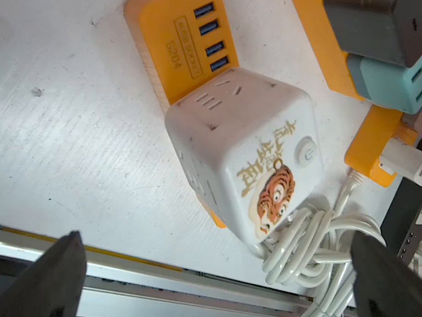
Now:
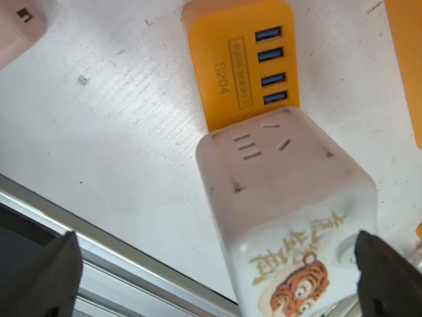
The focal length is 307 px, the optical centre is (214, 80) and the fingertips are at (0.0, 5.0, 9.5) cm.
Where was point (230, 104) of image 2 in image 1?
[184, 76]
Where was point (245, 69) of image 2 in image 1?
[191, 43]
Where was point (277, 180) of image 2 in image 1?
[241, 112]
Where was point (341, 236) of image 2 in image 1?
[296, 140]
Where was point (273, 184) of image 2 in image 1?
[238, 115]
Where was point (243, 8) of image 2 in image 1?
out of view
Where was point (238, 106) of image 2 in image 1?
[191, 77]
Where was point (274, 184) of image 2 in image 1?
[239, 114]
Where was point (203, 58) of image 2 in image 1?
[154, 40]
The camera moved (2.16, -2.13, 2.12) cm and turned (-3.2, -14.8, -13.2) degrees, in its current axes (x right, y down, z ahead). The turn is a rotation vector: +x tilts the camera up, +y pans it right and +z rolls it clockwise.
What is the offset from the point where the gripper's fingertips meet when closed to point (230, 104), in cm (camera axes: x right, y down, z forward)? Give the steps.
Same point in image 1: (184, 76)
Lens distortion: small
With the camera's turn undone = (184, 76) rotated by (3.2, 14.8, 13.2) degrees = (267, 61)
Parallax in y = 61 - 104 = -43 px
Pixels from centre = 61 - 80 = -19 px
Depth = (focal length * move down - pixels from centre * move ahead) / parallax = (307 * (-2.13) - (-19) * 2.12) / (-43) = (-653.91 - (-40.28)) / (-43) = -613.63 / (-43) = 14.3 cm
Right of the camera = (x - centre x) * depth / focal length = (230 - 214) * 14.3 / 307 = 0.7 cm
Down from the camera = (y - centre y) * depth / focal length = (104 - 80) * 14.3 / 307 = 1.1 cm
From the fingertips = (right, down, depth) - fingertips = (0.7, 1.1, 14.3) - (0.0, 5.0, 9.5) = (0.7, -3.9, 4.8) cm
Between the fingers? no
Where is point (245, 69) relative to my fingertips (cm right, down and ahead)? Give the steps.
Same point in image 1: (191, 43)
Lens distortion: small
With the camera's turn undone = (191, 43) rotated by (3.2, 14.8, 13.2) degrees = (282, 30)
Parallax in y = 30 - 69 = -39 px
Pixels from centre = 30 - 80 = -50 px
Depth = (focal length * move down - pixels from centre * move ahead) / parallax = (307 * (-2.13) - (-50) * 2.12) / (-39) = (-653.91 - (-106)) / (-39) = -547.91 / (-39) = 14.0 cm
Right of the camera = (x - centre x) * depth / focal length = (245 - 214) * 14.0 / 307 = 1.4 cm
Down from the camera = (y - centre y) * depth / focal length = (69 - 80) * 14.0 / 307 = -0.5 cm
From the fingertips = (right, down, depth) - fingertips = (1.4, -0.5, 14.0) - (0.0, 5.0, 9.5) = (1.4, -5.5, 4.5) cm
Between the fingers? no
